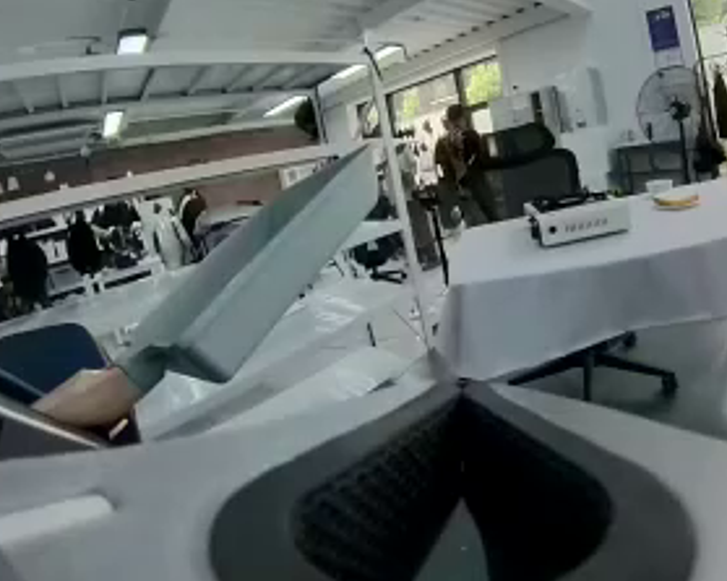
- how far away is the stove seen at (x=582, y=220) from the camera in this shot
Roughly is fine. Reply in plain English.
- Depth: 0.9m.
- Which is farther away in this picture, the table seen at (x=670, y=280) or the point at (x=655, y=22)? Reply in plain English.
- That would be the point at (x=655, y=22).
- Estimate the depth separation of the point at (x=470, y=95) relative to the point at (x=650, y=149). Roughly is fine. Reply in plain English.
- About 1.7m further away.
